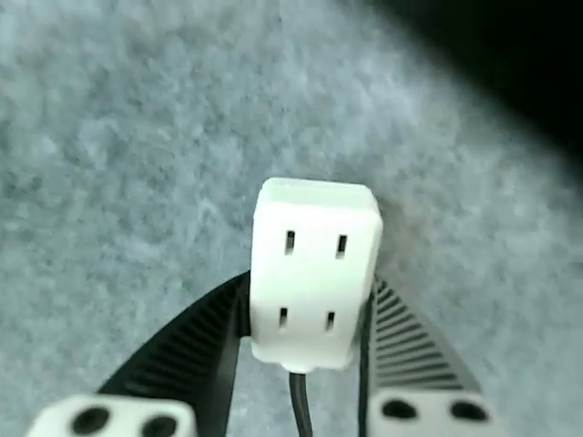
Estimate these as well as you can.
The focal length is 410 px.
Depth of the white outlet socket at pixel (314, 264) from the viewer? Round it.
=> About 10 centimetres.
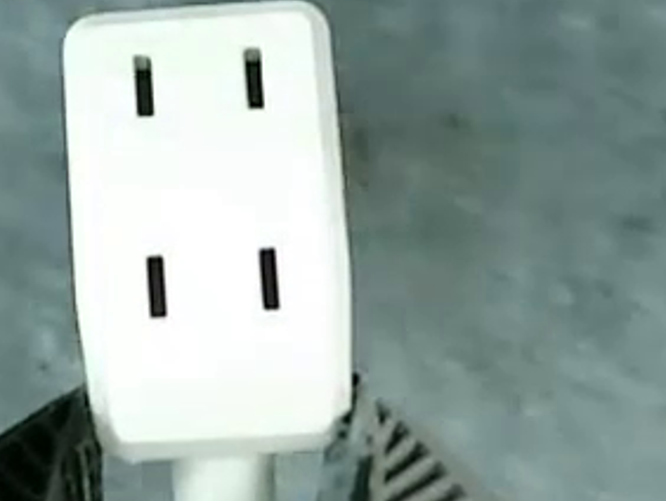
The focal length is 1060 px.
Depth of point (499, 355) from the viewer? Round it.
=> About 17 centimetres.
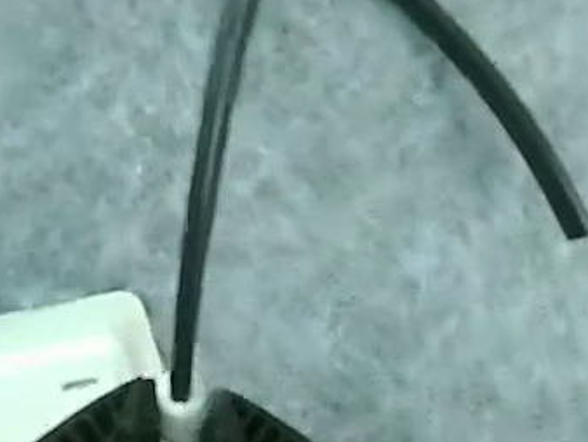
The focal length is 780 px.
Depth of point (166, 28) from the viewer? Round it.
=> About 13 centimetres.
